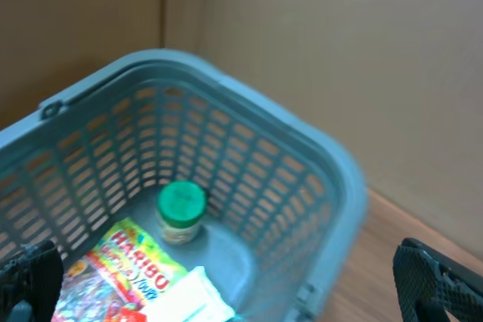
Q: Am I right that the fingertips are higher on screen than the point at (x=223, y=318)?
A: Yes.
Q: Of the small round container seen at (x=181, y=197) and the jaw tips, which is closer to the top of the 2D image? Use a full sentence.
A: The small round container seen at (x=181, y=197) is nearer the top of the 2D image than the jaw tips.
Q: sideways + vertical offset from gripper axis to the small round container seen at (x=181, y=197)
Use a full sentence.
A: The sideways and vertical offset from the gripper's axis to the small round container seen at (x=181, y=197) is 6.7 centimeters to the left and 19.5 centimeters down.
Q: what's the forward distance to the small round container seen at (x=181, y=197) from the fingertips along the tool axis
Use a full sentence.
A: Only counting the approach direction, the small round container is forward of the fingertip plane by 29.9 centimeters.
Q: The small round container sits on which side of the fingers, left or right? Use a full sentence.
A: The small round container lies to the gripper's left.
